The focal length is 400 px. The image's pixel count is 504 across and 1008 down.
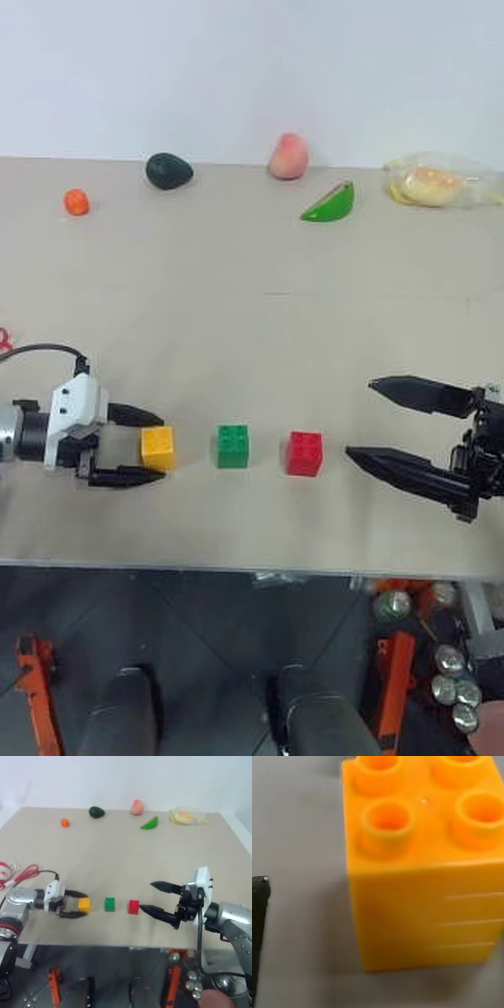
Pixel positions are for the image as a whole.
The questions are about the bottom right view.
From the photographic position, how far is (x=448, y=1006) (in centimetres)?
8.9

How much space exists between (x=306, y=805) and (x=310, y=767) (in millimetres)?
20

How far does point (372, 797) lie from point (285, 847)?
47 mm

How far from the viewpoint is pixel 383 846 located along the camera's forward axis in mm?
67

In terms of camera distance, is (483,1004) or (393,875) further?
(483,1004)

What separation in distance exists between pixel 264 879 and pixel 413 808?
0.044 meters

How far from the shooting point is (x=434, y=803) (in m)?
0.078

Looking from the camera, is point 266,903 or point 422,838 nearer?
point 422,838

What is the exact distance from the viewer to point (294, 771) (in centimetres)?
13.9

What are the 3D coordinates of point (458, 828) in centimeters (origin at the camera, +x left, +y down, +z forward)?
(-1.4, -0.9, 7.0)

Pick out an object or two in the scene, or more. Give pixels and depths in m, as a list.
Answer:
- yellow cube (435, 861): 0.068 m

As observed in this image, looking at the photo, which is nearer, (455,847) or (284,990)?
(455,847)

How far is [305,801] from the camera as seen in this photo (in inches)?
5.09

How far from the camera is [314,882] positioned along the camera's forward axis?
0.109 metres

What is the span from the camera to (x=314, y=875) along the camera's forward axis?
111mm

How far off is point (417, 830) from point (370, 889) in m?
0.014

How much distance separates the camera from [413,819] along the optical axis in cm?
6.9

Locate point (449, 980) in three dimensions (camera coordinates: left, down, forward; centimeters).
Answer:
(-1.6, 2.2, 9.3)
